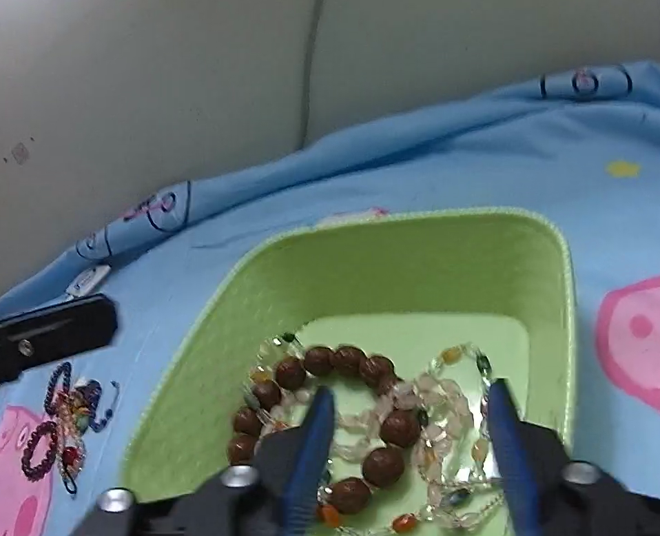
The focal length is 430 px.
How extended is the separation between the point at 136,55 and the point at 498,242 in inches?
15.70

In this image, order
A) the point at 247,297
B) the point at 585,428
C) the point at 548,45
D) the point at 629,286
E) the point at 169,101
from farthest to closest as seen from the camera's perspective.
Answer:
the point at 169,101, the point at 548,45, the point at 247,297, the point at 629,286, the point at 585,428

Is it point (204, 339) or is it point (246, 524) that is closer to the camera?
point (246, 524)

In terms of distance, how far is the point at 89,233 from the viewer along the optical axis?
52.6cm

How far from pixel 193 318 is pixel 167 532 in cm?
27.1

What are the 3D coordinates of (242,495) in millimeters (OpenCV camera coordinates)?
(-19, 44, 74)

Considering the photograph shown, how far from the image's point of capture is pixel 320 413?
10.8 centimetres

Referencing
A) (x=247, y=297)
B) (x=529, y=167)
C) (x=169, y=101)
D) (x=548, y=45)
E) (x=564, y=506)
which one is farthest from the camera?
(x=169, y=101)

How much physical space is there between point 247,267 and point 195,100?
0.254 m

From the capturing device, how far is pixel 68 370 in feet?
1.219

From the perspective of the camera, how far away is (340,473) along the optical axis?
6.64 inches

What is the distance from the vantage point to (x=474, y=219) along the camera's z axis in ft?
0.597

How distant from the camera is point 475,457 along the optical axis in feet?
0.476

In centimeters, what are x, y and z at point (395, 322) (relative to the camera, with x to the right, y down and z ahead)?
(3.5, 2.9, 22.4)

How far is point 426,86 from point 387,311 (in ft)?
0.788

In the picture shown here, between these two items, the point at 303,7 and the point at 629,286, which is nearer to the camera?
the point at 629,286

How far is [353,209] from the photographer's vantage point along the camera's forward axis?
1.088ft

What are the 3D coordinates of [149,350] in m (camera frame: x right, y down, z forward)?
(-0.152, 0.065, 0.326)

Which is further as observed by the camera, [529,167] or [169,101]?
[169,101]

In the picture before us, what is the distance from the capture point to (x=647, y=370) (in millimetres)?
135

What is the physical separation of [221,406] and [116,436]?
13.1 centimetres

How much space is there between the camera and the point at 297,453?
90 millimetres
